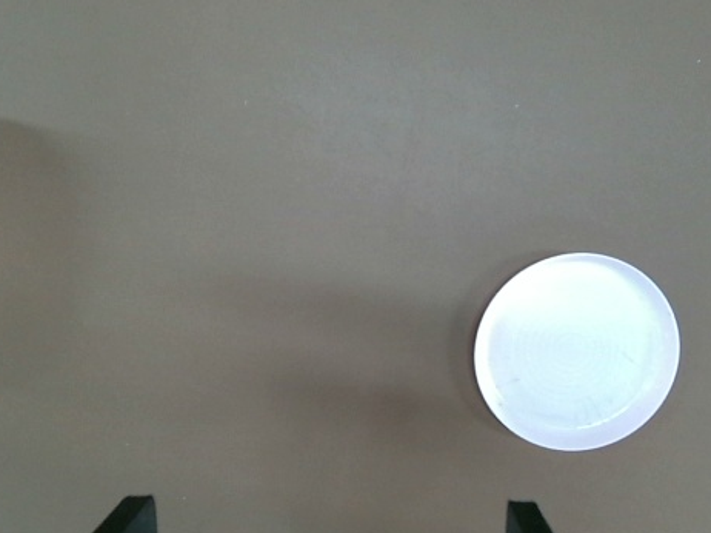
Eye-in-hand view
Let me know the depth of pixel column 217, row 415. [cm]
58.0
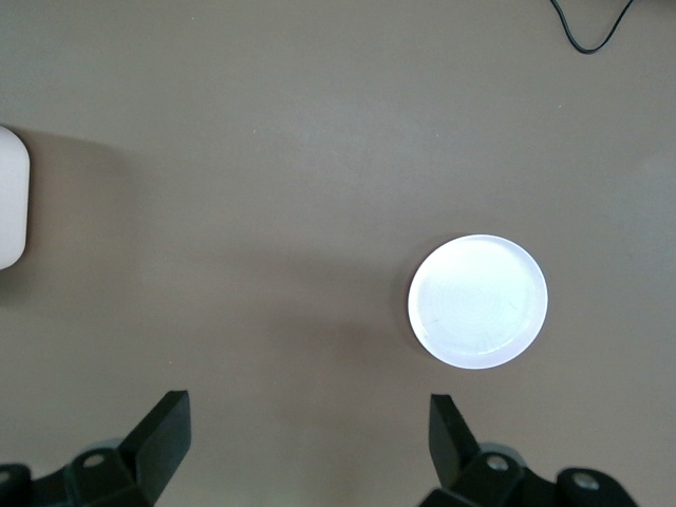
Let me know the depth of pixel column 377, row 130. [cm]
53.7
